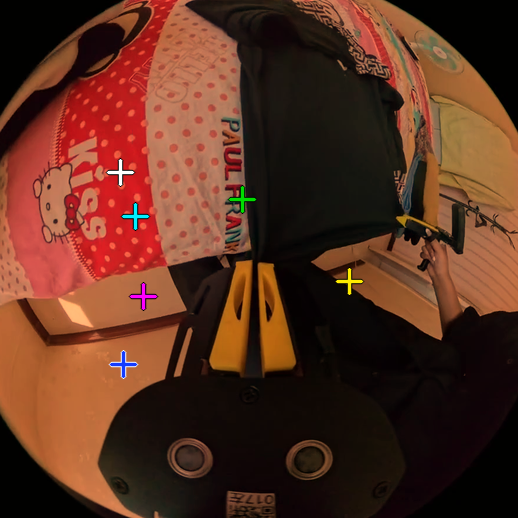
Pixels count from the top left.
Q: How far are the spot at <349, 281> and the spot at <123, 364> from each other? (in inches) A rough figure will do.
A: 68
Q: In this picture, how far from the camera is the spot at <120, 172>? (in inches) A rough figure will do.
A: 4
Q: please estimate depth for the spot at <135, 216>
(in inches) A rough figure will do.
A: 5
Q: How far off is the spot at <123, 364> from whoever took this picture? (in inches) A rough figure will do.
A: 23
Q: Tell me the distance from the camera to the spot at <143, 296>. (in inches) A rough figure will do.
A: 31
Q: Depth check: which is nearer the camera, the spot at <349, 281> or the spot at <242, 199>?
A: spot at <242, 199>
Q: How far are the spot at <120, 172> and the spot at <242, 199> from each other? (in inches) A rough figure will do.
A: 5
